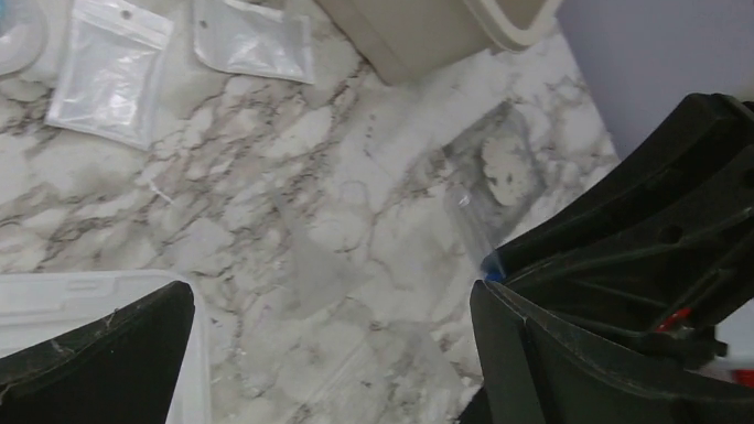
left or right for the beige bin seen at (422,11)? Right!
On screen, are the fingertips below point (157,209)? Yes.
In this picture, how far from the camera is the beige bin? Roughly 0.348 metres from the viewpoint.
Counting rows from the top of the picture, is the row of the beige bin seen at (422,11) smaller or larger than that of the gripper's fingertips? The row number is smaller for the beige bin seen at (422,11).
